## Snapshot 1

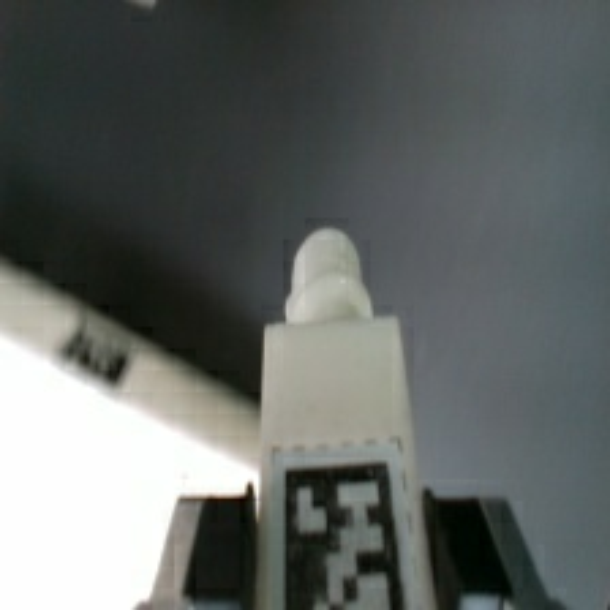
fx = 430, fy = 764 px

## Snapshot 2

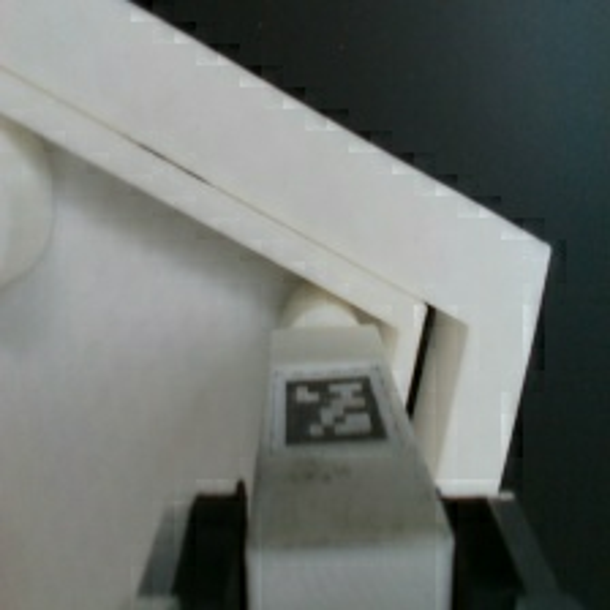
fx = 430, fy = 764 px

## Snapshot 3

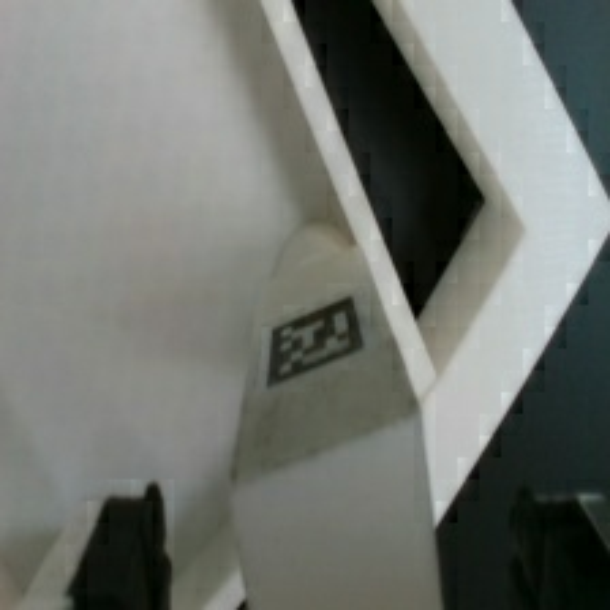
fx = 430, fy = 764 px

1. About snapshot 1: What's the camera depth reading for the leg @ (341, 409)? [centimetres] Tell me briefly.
8.5 centimetres from the camera.
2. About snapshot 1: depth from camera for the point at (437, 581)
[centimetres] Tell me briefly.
About 7.7 centimetres from the camera.
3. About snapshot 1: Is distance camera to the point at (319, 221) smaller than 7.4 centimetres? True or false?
false
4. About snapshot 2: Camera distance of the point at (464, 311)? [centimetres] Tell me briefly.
The camera is 12.8 centimetres from the point at (464, 311).
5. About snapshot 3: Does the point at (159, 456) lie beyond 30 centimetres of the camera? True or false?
false
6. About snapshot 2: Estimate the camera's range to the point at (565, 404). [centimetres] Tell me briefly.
About 16.4 centimetres from the camera.
